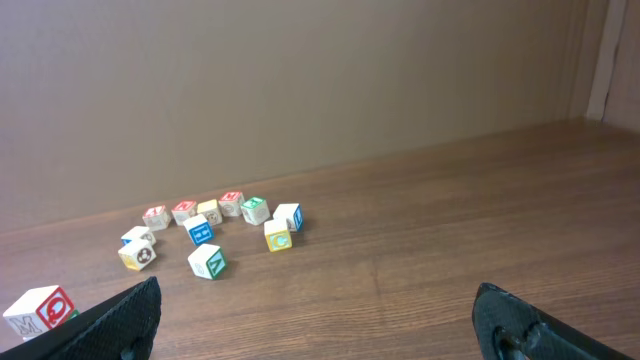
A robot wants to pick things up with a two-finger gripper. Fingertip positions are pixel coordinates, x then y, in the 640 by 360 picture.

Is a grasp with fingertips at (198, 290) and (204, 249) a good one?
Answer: Yes

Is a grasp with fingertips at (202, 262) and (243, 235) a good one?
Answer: No

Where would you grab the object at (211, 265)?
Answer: [[186, 270], [221, 276]]

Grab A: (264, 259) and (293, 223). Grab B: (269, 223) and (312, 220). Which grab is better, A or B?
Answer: B

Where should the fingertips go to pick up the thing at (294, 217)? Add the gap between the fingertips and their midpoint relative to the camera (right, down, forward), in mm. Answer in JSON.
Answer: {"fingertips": [[254, 239], [308, 238]], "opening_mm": 79, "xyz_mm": [-49, 81, 436]}

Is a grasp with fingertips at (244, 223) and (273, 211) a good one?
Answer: Yes

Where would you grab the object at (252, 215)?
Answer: [[238, 227], [275, 203]]

